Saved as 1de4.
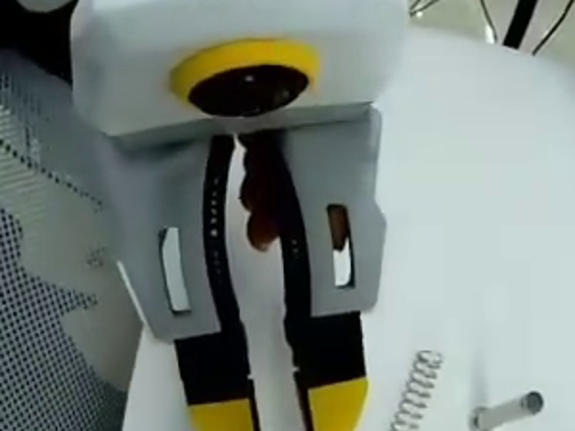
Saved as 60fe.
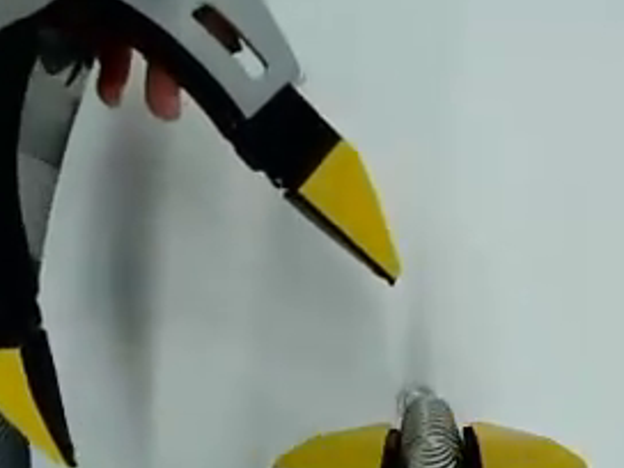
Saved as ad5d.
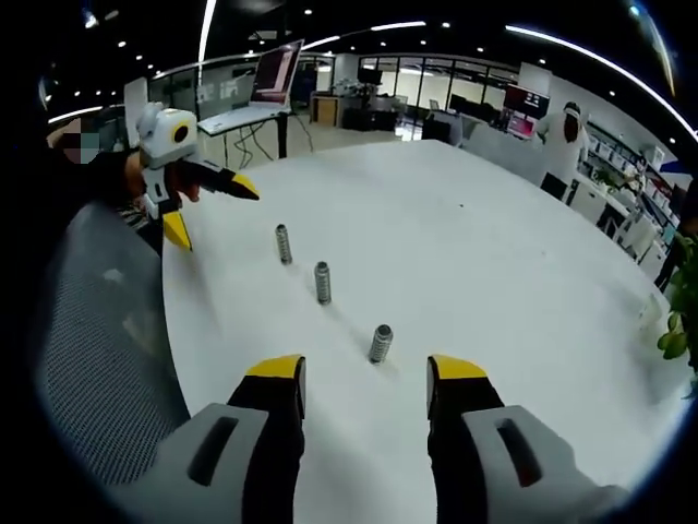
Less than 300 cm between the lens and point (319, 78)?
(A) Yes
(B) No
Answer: (B)
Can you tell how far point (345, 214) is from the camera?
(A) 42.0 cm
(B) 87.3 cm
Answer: (A)
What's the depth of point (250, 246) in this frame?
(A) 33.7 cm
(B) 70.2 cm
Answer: (A)
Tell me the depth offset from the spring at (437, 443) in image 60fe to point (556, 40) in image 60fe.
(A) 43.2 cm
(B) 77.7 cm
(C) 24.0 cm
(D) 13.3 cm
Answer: (D)
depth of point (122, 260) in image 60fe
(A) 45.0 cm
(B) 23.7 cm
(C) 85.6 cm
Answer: (B)
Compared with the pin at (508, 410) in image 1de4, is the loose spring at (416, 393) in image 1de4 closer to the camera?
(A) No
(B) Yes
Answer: (A)
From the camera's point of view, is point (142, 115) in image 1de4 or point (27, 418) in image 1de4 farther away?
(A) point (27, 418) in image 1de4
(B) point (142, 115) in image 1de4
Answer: (A)
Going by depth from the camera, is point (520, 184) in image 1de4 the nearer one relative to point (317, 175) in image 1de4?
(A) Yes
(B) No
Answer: (B)
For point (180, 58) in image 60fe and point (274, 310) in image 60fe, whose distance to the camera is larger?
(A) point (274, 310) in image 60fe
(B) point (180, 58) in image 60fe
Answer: (A)
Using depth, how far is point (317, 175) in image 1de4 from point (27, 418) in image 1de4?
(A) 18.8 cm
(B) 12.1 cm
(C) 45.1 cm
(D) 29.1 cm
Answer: (A)
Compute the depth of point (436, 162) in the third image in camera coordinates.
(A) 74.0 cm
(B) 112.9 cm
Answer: (A)
